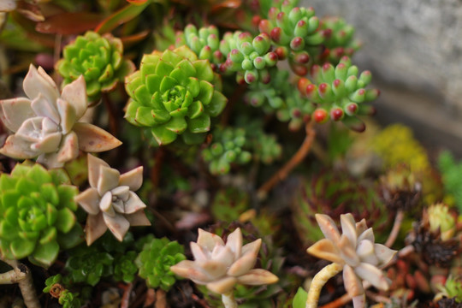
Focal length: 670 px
What's the span of the pink-tipped succulent seen at x=223, y=263 along its longest direction, in centimetres? Leave out the unit.
Answer:
6
Depth check: which is nearer the camera, the pointed green leaf seen at x=46, y=253 or the orange-tinted leaf seen at x=69, y=23?
Answer:
pointed green leaf
check: width of the pointed green leaf seen at x=46, y=253 < 3.3 centimetres? True or false?
Answer:
True.
